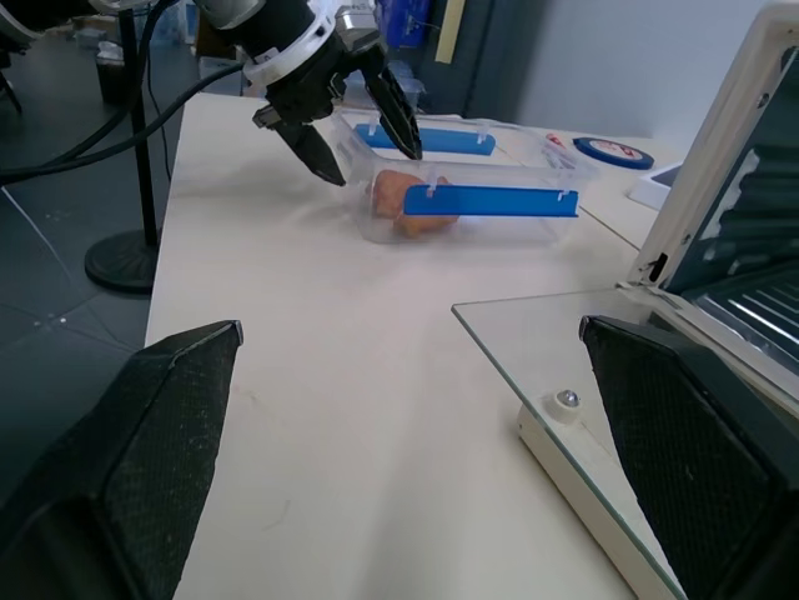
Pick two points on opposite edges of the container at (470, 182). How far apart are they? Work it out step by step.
Real size: about 18.2 cm
Opposite edges: (345, 174), (579, 190)
Apparent size = sqrt((579 - 345)^2 + (190 - 174)^2) = 235 px
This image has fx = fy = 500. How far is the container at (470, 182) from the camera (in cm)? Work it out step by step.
Distance = focal length * real size / apparent size = 500 * 18.2 / 235 = 38.7 cm
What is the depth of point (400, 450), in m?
0.211
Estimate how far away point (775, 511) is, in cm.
5.6
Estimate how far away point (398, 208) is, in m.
0.343
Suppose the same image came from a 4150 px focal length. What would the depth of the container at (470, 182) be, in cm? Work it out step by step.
Distance = focal length * real size / apparent size = 4150 * 18.2 / 235 = 321.4 cm
